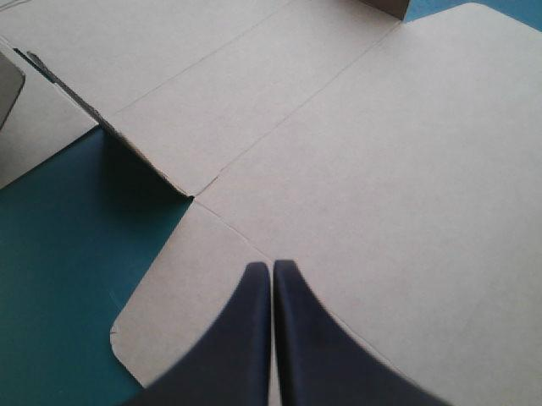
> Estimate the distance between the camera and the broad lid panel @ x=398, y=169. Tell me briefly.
0.316 meters.
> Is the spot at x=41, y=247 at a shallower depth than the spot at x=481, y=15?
Yes.
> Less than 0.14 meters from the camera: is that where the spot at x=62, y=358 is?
No.
